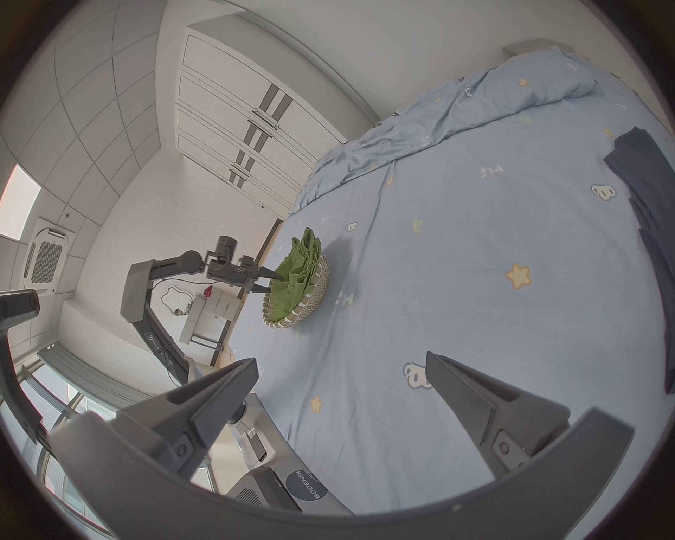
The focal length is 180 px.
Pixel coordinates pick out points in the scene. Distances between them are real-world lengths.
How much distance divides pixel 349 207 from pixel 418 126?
0.372 meters

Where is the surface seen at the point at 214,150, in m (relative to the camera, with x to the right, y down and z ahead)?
(-1.270, -1.259, 1.468)

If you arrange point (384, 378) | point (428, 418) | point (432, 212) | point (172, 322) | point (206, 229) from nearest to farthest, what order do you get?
1. point (428, 418)
2. point (384, 378)
3. point (432, 212)
4. point (172, 322)
5. point (206, 229)

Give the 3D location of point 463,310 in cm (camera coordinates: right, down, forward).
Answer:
(18.3, 5.7, 22.8)

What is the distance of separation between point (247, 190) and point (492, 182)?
2.412 m

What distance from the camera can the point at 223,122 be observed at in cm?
112.6

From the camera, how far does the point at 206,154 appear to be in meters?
1.555

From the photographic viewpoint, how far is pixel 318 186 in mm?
924

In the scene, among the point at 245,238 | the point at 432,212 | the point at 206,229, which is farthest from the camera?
the point at 245,238

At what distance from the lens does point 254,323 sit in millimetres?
787

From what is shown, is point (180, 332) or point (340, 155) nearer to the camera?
point (340, 155)

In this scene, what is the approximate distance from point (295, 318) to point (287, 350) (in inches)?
5.32

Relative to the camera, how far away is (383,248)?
41.2 centimetres

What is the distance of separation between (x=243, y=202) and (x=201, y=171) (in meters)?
1.006

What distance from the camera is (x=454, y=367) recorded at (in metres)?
0.069

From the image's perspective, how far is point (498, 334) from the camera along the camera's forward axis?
0.178 metres

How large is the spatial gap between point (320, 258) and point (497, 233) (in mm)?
373

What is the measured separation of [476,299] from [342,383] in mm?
273

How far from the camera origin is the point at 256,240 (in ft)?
11.076

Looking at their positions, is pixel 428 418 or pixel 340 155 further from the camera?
pixel 340 155

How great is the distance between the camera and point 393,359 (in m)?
0.270

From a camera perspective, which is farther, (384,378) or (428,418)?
(384,378)

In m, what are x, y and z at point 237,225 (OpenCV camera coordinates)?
(-1.866, -0.843, 3.116)
